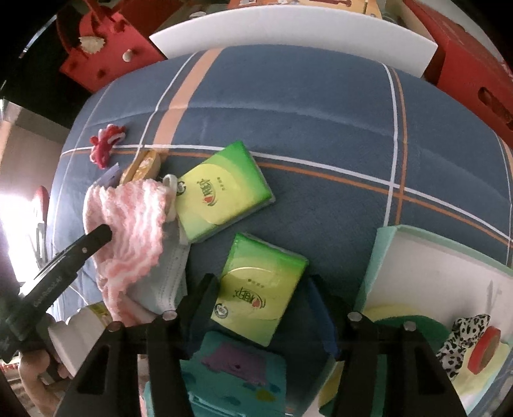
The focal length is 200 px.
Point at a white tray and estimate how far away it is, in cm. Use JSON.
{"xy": [426, 273], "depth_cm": 10.7}
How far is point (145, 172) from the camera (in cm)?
13.8
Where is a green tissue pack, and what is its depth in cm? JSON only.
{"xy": [260, 289], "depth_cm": 11.5}
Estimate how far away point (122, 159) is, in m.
0.175
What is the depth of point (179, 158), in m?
0.158
